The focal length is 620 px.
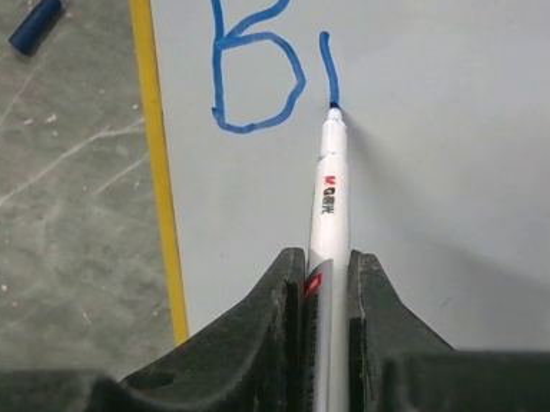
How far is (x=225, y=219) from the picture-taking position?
0.237 m

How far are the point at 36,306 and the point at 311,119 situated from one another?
0.735ft

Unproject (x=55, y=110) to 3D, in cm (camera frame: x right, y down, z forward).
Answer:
(-13.1, -5.8, 39.6)

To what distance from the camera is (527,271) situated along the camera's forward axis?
0.238 m

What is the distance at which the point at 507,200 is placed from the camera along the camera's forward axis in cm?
22.1

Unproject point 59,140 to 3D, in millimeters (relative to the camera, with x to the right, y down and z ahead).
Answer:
(-127, -39, 389)

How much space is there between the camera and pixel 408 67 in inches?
7.73

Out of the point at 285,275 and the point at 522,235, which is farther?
the point at 522,235

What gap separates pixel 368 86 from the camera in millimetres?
201

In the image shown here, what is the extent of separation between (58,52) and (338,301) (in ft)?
1.085

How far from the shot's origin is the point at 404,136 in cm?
21.1

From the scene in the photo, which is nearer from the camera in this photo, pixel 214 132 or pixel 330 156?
pixel 330 156

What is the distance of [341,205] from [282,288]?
48 millimetres

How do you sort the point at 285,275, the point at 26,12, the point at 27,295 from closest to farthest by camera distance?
the point at 285,275 → the point at 27,295 → the point at 26,12

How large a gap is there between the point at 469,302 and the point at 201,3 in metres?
0.155

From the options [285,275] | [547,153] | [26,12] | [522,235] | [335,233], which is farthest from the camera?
[26,12]

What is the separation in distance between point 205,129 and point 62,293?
189 millimetres

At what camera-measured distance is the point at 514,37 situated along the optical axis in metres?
0.187

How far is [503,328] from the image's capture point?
0.841 ft

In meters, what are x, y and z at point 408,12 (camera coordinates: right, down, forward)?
(0.041, -0.060, 0.186)

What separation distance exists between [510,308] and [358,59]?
126mm

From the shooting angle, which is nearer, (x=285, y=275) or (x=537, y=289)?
(x=285, y=275)

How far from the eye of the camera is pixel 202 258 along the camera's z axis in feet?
0.812
